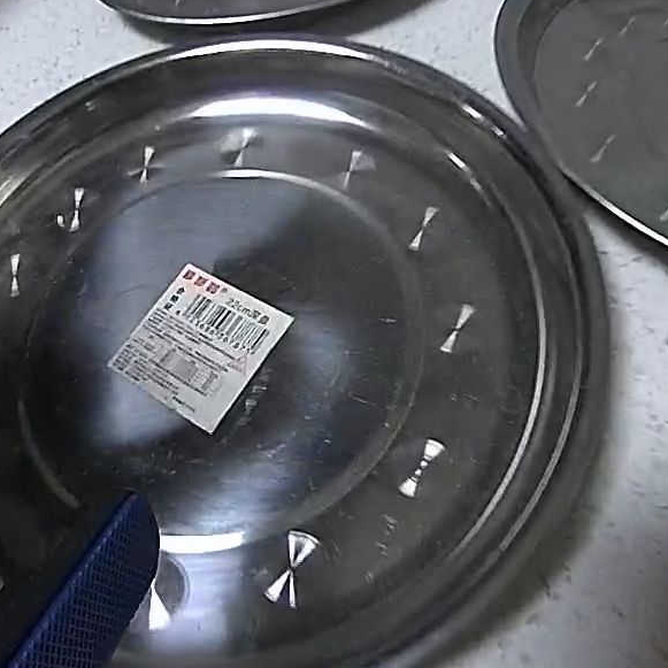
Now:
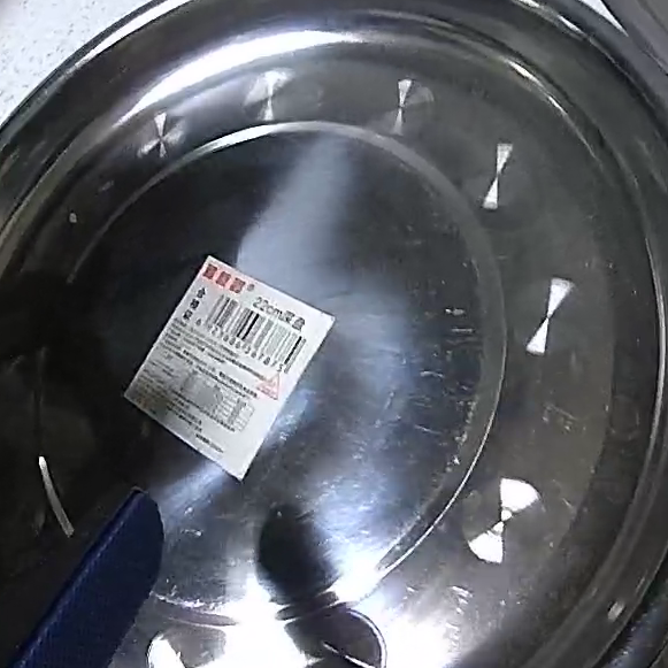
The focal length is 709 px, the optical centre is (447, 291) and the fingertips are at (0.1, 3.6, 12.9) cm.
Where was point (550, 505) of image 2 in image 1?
[456, 457]
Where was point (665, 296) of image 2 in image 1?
[545, 322]
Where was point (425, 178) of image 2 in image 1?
[367, 224]
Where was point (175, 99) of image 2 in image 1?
[158, 137]
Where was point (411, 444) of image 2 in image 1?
[351, 411]
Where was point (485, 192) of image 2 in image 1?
[412, 239]
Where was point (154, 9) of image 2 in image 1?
[147, 61]
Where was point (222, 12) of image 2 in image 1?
[204, 73]
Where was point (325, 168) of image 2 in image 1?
[288, 208]
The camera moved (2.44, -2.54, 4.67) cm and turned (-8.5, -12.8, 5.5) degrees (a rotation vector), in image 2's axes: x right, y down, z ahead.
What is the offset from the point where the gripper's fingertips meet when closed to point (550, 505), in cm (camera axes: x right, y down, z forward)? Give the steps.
Match in image 1: (456, 457)
Lens distortion: small
With the camera's turn undone = (456, 457) rotated by (8.5, 12.8, -5.5) degrees = (627, 343)
Disparity in y = 343 − 505 = -162 px
Pixels from centre = 343 − 291 = 52 px
Depth = (focal length × move down − pixels from centre × move ahead) ÷ disparity = (709 × (-2.54) − 52 × 4.67) ÷ (-162) = (-1800.86 − 242.84) ÷ (-162) = -2043.7 ÷ (-162) = 12.6 cm
Right of the camera = (x − centre x) × depth ÷ focal length = (550 − 447) × 12.6 ÷ 709 = 1.8 cm
Down from the camera = (y − centre y) × depth ÷ focal length = (505 − 291) × 12.6 ÷ 709 = 3.8 cm
Offset = (right, down, depth) − fingertips = (1.8, 3.8, 12.6) − (0.1, 3.6, 12.9) = (1.7, 0.2, -0.3) cm
Between the fingers? yes
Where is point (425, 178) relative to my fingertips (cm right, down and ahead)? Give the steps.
Match in image 1: (367, 224)
Lens distortion: small
With the camera's turn undone = (367, 224) rotated by (8.5, 12.8, -5.5) degrees = (515, 116)
Disparity in x = 515 − 425 = 90 px
Pixels from centre = 515 − 447 = 68 px
Depth = (focal length × move right − pixels from centre × move ahead) ÷ disparity = (709 × 2.44 − 68 × 4.67) ÷ 90 = (1729.96 − 317.56) ÷ 90 = 1412.4 ÷ 90 = 15.7 cm
Right of the camera = (x − centre x) × depth ÷ focal length = (425 − 447) × 15.7 ÷ 709 = -0.5 cm
Down from the camera = (y − centre y) × depth ÷ focal length = (178 − 291) × 15.7 ÷ 709 = -2.5 cm
Offset = (right, down, depth) − fingertips = (-0.5, -2.5, 15.7) − (0.1, 3.6, 12.9) = (-0.6, -6.1, 2.8) cm
Between the fingers? no
